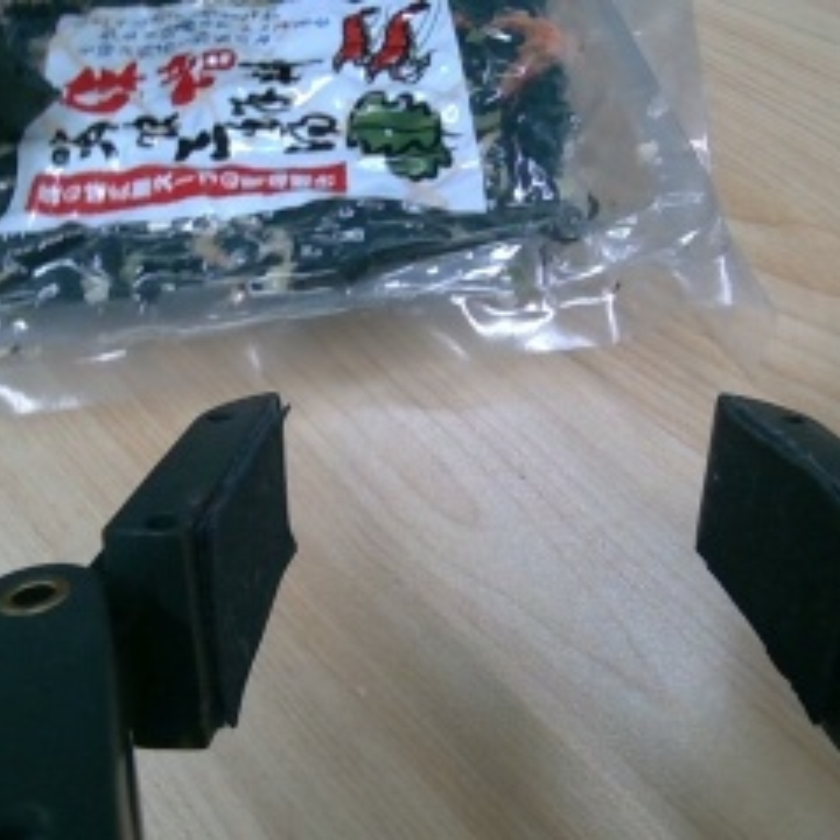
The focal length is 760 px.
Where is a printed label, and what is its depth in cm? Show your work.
Pixel: (243, 110)
Edge pixels: (35, 120), (468, 100)
Apparent size = √((468 − 35)² + (120 − 100)²) = 433 px
Real size ≈ 11.6 cm
Distance = focal length × real size / apparent size = 760 × 11.6 / 433 = 20.4 cm
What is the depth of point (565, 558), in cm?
15.8
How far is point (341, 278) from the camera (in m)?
0.177
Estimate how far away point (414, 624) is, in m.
0.150
